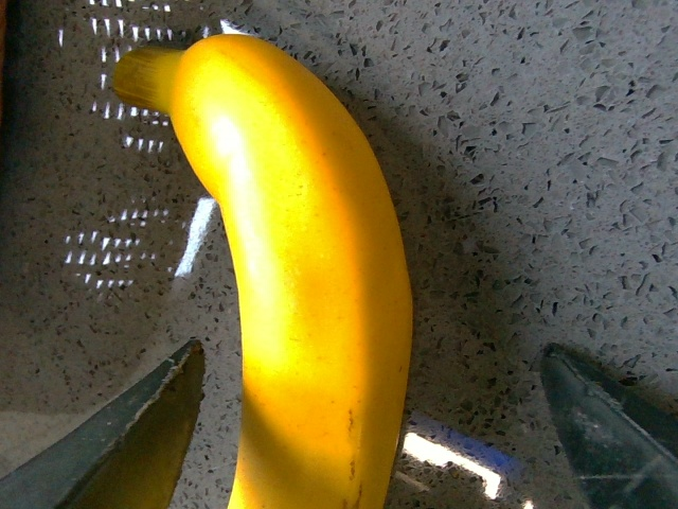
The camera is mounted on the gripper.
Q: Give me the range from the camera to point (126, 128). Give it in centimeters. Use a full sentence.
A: Looking through the camera, point (126, 128) is about 13.3 centimeters away.
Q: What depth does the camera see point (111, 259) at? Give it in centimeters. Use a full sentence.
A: Looking through the camera, point (111, 259) is about 14.3 centimeters away.
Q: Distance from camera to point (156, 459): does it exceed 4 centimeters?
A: Yes
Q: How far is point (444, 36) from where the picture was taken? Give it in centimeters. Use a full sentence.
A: Along the camera's viewing axis, point (444, 36) is 9.8 centimeters out.
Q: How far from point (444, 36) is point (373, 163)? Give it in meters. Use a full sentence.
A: Taking depth into account, point (373, 163) and point (444, 36) are 0.036 meters apart.
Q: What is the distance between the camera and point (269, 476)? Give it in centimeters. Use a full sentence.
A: Along the camera's viewing axis, point (269, 476) is 8.9 centimeters out.
